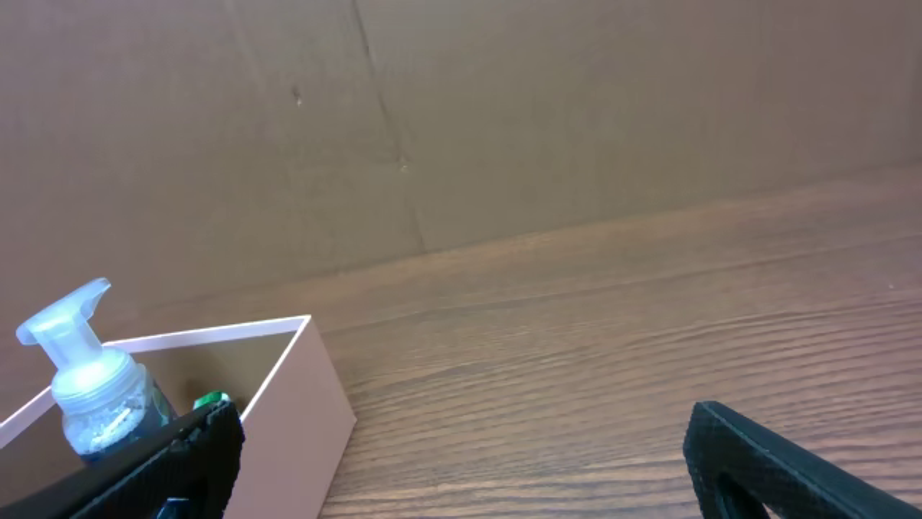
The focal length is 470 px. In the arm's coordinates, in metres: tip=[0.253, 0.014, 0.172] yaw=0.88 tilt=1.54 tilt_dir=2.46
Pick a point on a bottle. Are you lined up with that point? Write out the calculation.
Bottle: at (88, 381)
Going straight down, the gripper lands: below the picture
Error right in the picture ≈ -0.243 m
Error up in the picture ≈ 0.146 m
Picture right, in the arm's axes = (cos(yaw), sin(yaw)) = (cos(0.88), sin(0.88)) = (0.637, 0.771)
Picture up, in the arm's axes = (-sin(yaw), cos(yaw)) = (-0.771, 0.637)
Move = error right * picture right + error up * picture up = -0.243 * (0.637, 0.771) + 0.146 * (-0.771, 0.637) = (-0.267, -0.094) m
Goal = tip + move = (0.253, 0.014) + (-0.267, -0.094) = (-0.014, -0.080) m
Distance to move = sqrt((-0.267)^2 + (-0.094)^2) = 0.283 m
Lined up (within 0.02 m)? 0.283 >= 0.02, so no
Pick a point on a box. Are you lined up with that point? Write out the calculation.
Box: at (309, 397)
Going straight down, the gripper lands: below the picture
Error right in the picture ≈ -0.132 m
Error up in the picture ≈ 0.171 m
Picture right, in the arm's axes = (cos(yaw), sin(yaw)) = (cos(0.88), sin(0.88)) = (0.637, 0.771)
Picture up, in the arm's axes = (-sin(yaw), cos(yaw)) = (-0.771, 0.637)
Move = error right * picture right + error up * picture up = -0.132 * (0.637, 0.771) + 0.171 * (-0.771, 0.637) = (-0.216, 0.007) m
Goal = tip + move = (0.253, 0.014) + (-0.216, 0.007) = (0.037, 0.021) m
Distance to move = sqrt((-0.216)^2 + 0.007^2) = 0.216 m
Lined up (within 0.02 m)? 0.216 >= 0.02, so no
